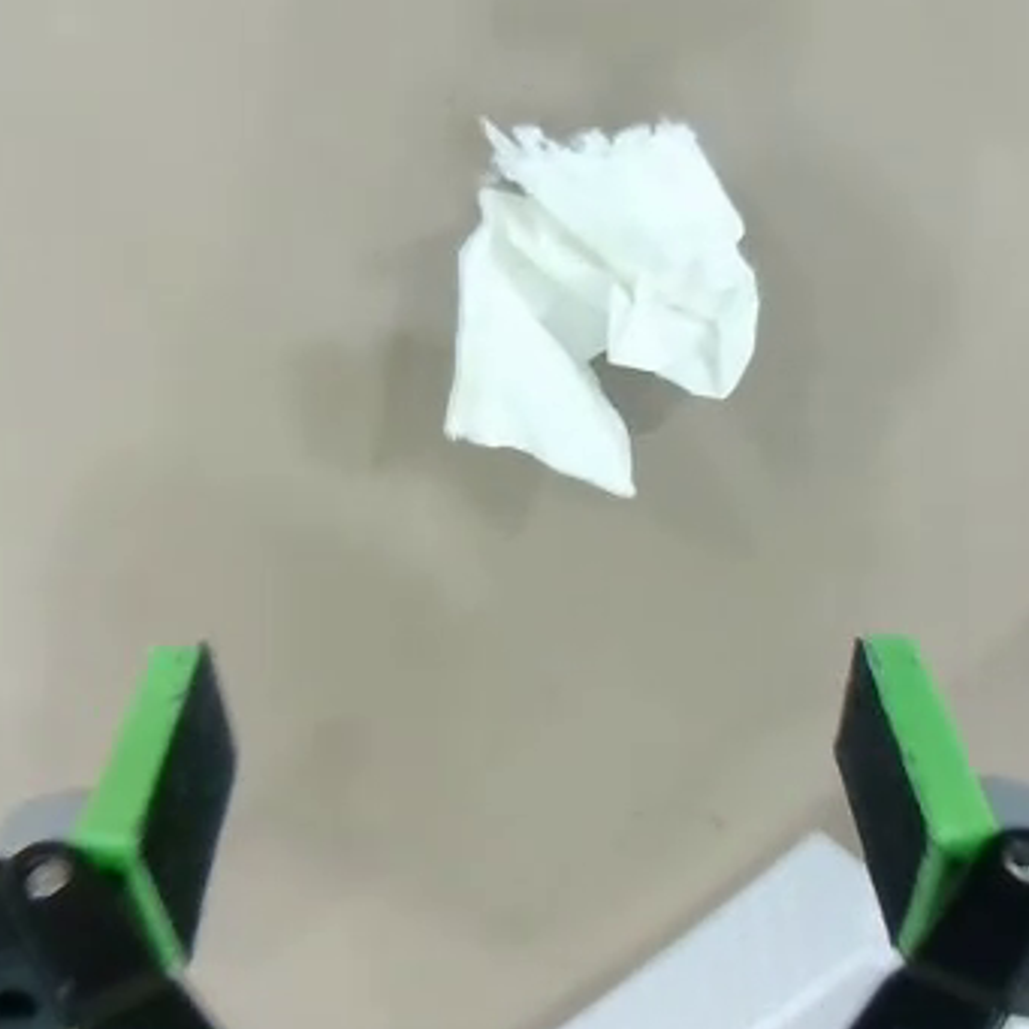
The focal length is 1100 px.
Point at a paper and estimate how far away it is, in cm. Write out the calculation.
Pixel: (602, 251)
Endpoints: (591, 481), (621, 132)
Apparent size = √((621 − 591)² + (481 − 132)²) = 350 px
Physical size ≈ 8.4 cm
Depth = focal length × physical size ÷ apparent size = 1100 × 8.4 ÷ 350 = 26.4 cm
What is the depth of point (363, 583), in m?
0.309
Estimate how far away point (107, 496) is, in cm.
29.9
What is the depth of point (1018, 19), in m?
0.280
